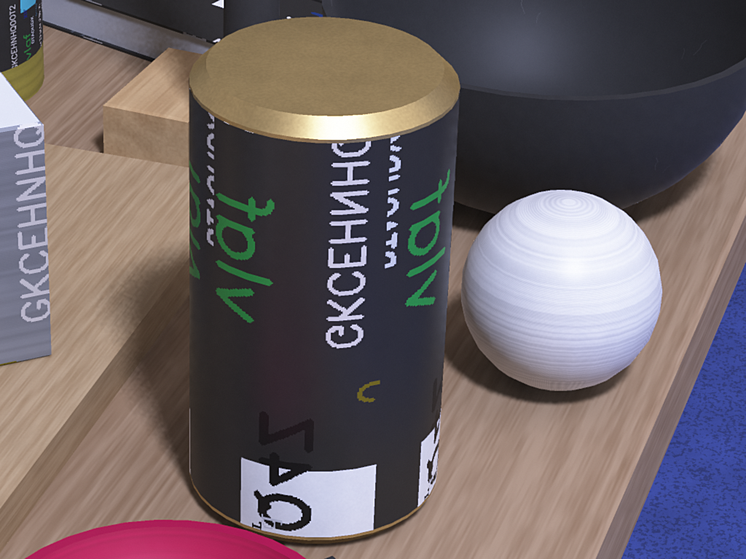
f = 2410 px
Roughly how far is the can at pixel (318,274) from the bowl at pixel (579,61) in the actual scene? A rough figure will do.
Around 0.29 m
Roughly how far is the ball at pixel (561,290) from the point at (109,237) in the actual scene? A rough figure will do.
Around 0.15 m
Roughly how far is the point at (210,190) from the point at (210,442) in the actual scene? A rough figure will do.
Around 0.07 m
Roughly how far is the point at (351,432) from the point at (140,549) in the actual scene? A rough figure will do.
Around 0.06 m
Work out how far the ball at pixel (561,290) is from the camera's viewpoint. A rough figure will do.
Around 0.65 m
